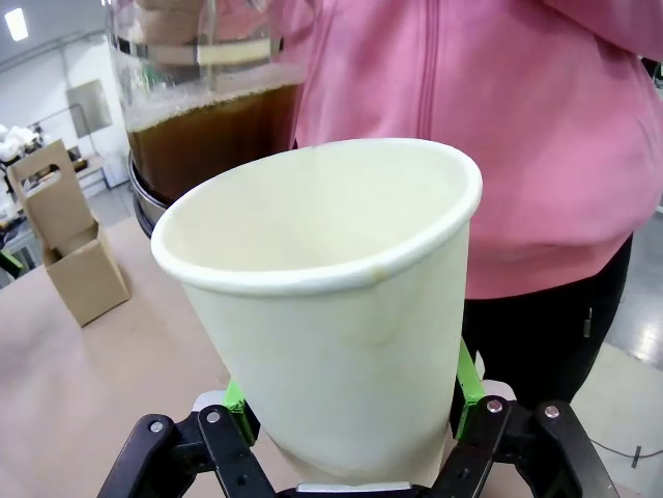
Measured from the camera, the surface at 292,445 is 9 cm away.
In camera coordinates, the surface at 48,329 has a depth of 42 cm.
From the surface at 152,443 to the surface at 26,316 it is 59 cm.
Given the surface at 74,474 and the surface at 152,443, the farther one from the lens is the surface at 74,474.
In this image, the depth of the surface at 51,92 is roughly 415 cm.
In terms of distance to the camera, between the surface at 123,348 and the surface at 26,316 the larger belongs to the surface at 26,316.
